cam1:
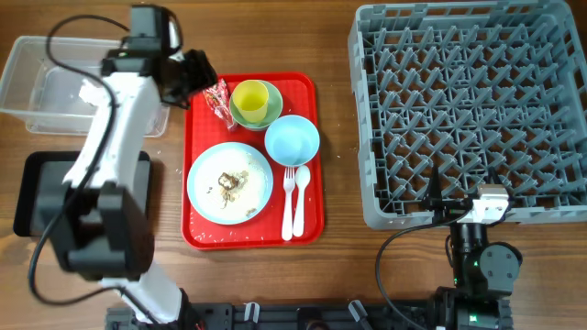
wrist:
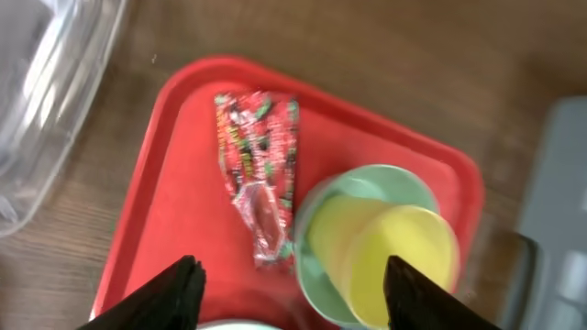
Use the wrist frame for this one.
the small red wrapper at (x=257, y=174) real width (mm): 51
